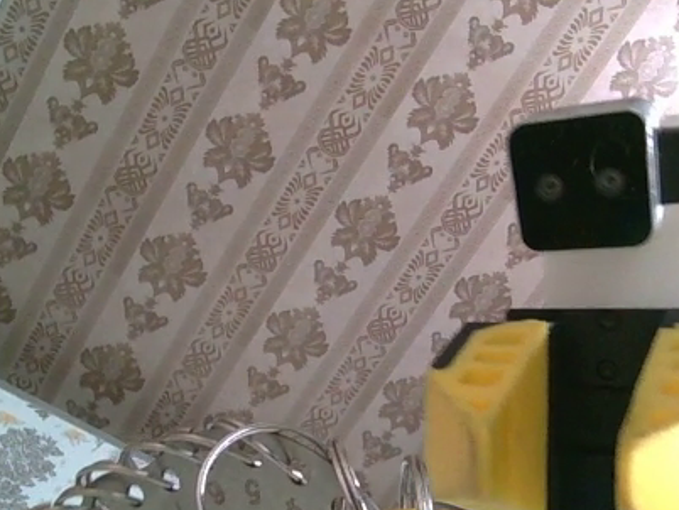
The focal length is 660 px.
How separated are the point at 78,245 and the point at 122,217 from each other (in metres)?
0.054

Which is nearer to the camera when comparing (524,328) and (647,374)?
(647,374)

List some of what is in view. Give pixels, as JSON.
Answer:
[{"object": "thin round silver-wire keyring", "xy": [418, 492]}]

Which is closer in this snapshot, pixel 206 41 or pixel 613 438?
pixel 613 438

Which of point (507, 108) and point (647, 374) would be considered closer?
point (647, 374)

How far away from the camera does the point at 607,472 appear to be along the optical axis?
0.184 m

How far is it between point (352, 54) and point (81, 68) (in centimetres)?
24.3

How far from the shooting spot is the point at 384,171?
0.639 m

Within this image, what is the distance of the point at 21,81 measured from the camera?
0.638 m

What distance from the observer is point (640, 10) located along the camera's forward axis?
23.24 inches

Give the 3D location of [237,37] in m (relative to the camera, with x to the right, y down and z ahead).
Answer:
(-0.090, -0.193, 0.618)

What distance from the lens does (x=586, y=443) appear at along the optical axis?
0.191m

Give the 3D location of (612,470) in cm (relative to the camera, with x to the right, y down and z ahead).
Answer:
(8.1, 6.4, 18.4)

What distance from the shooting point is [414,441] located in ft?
2.320

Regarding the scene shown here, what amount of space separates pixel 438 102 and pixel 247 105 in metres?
0.177

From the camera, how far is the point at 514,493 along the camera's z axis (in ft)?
0.485

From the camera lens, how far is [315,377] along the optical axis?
69.3cm

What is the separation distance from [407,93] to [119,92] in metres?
0.263
